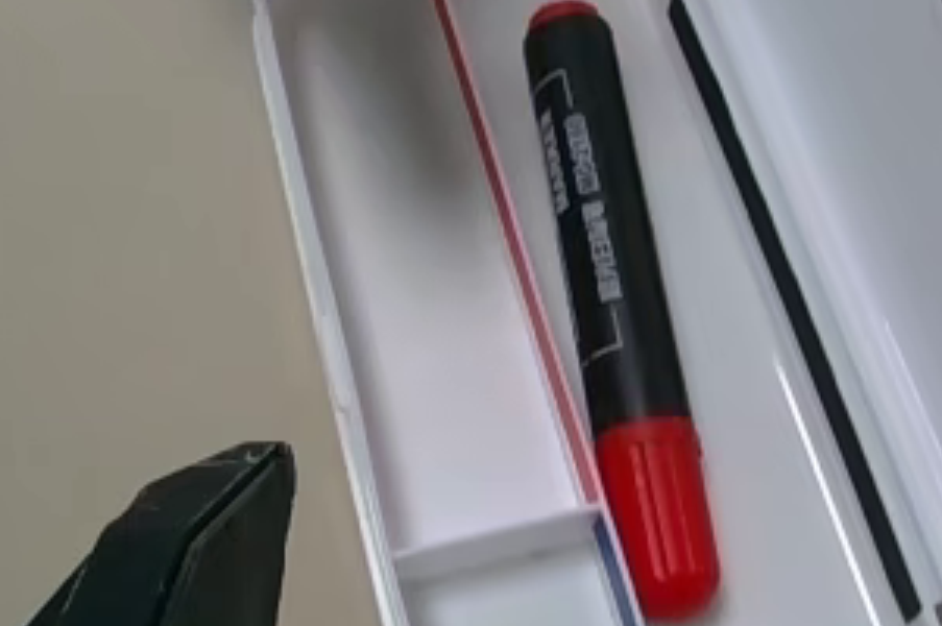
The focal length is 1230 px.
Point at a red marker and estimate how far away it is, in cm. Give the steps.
Pixel: (639, 414)
Opposite edges: (575, 319), (664, 301)
Size in pixels = sqrt((664 - 575)^2 + (319 - 301)^2) = 91 px
Actual size: about 1.6 cm
Depth = focal length * actual size / size in pixels = 1230 * 1.6 / 91 = 21.6 cm
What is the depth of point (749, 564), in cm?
21.5
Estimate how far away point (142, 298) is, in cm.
23.2
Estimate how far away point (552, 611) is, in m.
0.21
